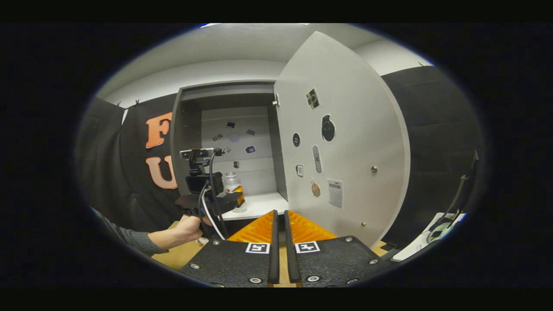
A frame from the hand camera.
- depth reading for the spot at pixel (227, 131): 79 centimetres
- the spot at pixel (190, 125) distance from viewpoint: 53 centimetres
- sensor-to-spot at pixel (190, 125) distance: 52 centimetres
